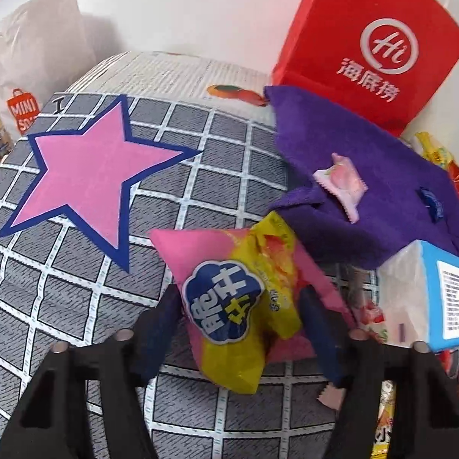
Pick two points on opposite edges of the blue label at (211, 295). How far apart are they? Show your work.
True size ≈ 3.3 cm
Endpoints: (183, 285), (250, 311)
Size in the image = √((250 - 183)² + (311 - 285)²) = 72 px
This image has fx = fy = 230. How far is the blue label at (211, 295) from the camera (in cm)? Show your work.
Distance = focal length · true size / size in the image = 230 · 3.3 / 72 = 10.5 cm
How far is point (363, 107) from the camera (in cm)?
27.3
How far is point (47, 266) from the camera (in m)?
0.116
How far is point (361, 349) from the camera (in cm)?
6.5
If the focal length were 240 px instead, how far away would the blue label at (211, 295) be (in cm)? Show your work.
Distance = focal length · true size / size in the image = 240 · 3.3 / 72 = 11.0 cm
